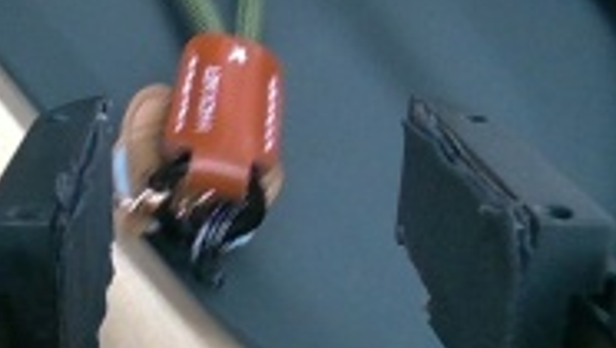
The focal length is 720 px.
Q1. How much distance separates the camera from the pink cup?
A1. I can't find the pink cup in this picture.

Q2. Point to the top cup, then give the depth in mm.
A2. I can't tell, because I don't see any top cup.

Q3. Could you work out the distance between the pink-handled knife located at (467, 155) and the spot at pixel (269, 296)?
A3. There isn't a pink-handled knife in this view.

